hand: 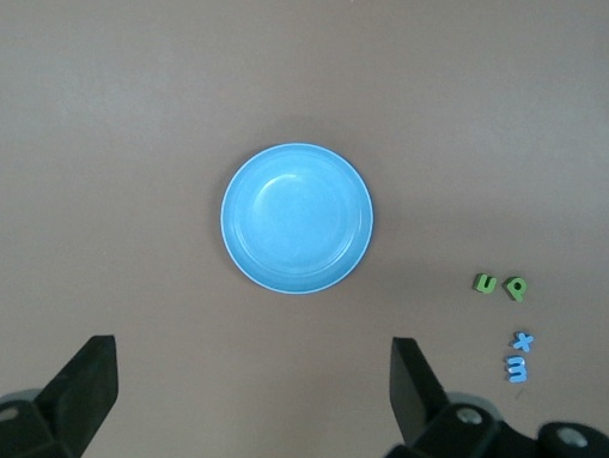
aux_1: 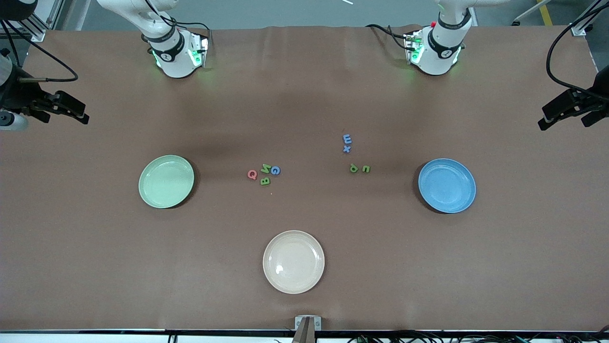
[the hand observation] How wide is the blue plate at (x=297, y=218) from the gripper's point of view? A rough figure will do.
200 millimetres
